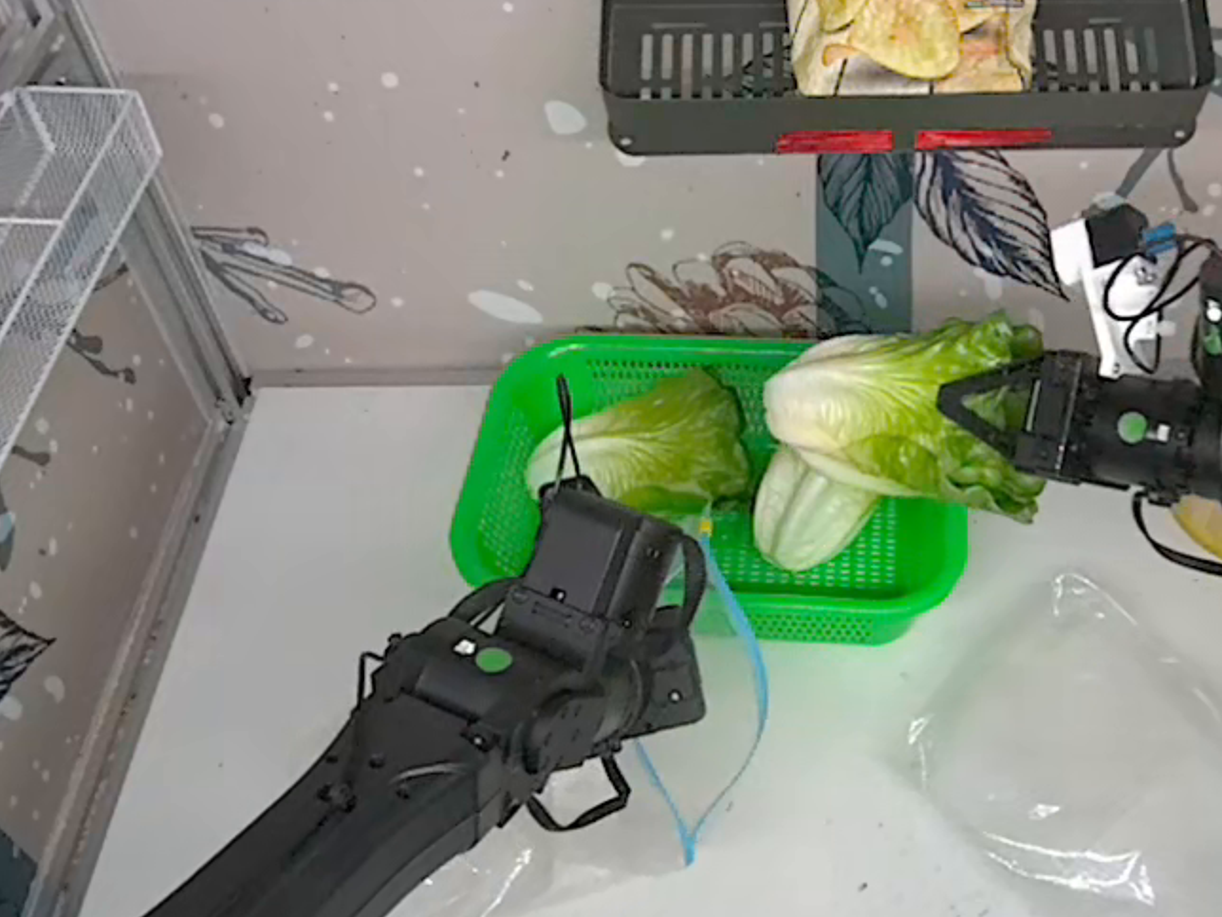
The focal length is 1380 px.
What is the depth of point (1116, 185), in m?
1.171
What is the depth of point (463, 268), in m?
1.204
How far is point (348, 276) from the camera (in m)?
1.211
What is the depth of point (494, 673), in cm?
58.7
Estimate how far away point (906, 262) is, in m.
1.212
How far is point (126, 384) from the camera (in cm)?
113.9
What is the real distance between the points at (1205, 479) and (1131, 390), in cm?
6.0
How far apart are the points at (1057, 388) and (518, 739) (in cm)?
31.5
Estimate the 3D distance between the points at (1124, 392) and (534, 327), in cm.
69.0
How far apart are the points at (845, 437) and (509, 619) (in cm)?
25.1
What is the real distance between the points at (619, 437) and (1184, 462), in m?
0.508
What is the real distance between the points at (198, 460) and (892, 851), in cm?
73.3
